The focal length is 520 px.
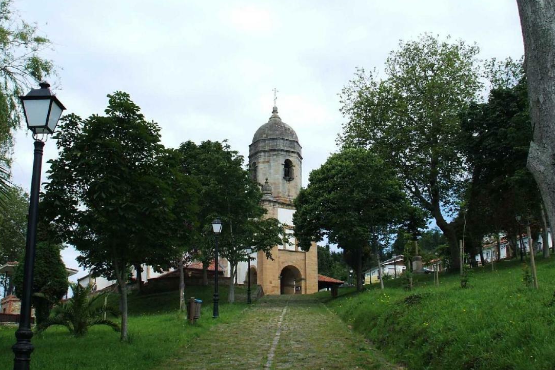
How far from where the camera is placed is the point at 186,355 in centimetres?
1062

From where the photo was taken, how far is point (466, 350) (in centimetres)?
716

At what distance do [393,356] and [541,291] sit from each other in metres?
3.45

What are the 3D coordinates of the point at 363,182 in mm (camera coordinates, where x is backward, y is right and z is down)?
(-26639, 4409, -126)

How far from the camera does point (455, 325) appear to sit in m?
8.48

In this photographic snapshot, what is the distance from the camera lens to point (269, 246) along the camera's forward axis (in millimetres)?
28446

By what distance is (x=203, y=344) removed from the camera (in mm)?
12314

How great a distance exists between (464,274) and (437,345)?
29.8ft

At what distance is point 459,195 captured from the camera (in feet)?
103

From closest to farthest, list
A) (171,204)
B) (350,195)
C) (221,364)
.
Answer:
(221,364) < (171,204) < (350,195)

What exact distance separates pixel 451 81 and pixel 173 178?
23.0 meters

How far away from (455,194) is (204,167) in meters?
15.0

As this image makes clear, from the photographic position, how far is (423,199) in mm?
31231

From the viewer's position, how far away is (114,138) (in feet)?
37.7

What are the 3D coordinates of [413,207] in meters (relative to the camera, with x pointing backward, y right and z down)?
(-28.52, 7.45, 1.24)

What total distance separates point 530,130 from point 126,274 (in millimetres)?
17219

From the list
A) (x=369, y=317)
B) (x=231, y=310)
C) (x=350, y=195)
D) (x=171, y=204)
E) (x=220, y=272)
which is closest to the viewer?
(x=171, y=204)

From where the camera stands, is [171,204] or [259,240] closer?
[171,204]

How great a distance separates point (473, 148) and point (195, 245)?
1516cm

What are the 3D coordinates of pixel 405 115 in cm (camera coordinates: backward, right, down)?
(-3017, 740, -401)

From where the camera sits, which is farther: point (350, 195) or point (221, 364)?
point (350, 195)

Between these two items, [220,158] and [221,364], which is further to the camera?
[220,158]

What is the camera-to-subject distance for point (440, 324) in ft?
29.5
